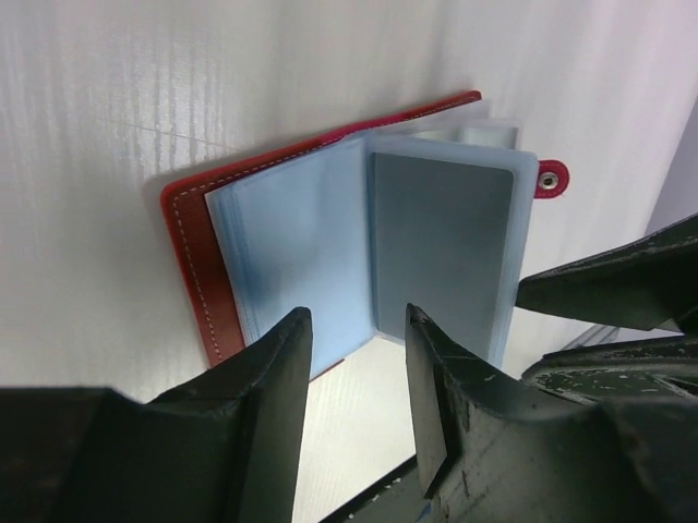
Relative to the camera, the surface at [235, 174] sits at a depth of 13.3 cm.
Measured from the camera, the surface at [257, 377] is 8.4 cm away.
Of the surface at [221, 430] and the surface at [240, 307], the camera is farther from the surface at [240, 307].
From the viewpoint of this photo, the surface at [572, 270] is 15.0 cm away.
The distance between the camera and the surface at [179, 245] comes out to 12.9 cm.
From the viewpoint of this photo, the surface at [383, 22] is 15.5 cm away.
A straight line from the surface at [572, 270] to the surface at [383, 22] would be 11.3 cm long.
